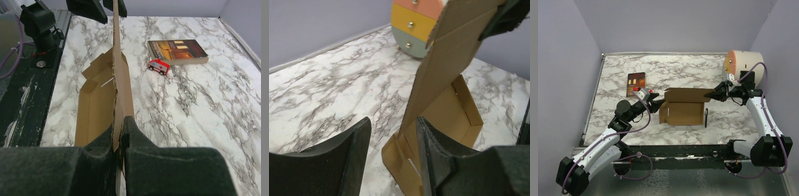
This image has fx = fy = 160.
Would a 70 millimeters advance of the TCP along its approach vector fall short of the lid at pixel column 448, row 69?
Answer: Yes.
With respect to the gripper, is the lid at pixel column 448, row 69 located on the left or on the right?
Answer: Right.
